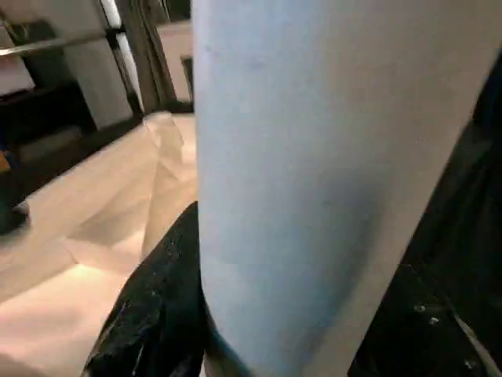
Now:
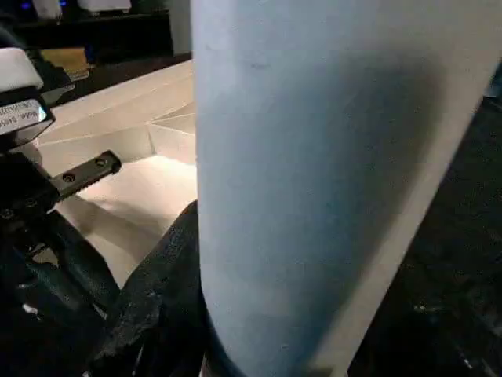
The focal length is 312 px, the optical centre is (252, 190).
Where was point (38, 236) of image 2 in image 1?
out of view
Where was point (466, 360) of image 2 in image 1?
on the gripper
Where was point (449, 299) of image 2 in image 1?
on the gripper
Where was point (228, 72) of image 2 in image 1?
moved
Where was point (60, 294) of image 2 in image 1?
out of view
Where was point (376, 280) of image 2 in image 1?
on the gripper
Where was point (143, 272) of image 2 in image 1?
on the gripper
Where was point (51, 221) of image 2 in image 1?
out of view
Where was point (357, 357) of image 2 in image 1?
on the gripper
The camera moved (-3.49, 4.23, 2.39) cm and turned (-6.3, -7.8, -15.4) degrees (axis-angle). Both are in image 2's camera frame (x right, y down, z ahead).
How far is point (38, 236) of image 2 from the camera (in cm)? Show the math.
In image 1: out of view, so can't triangulate
Estimated depth ≈ 17.6 cm
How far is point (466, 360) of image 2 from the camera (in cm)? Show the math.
In image 1: it moves with the camera, so can't triangulate
Estimated depth ≈ 5.4 cm
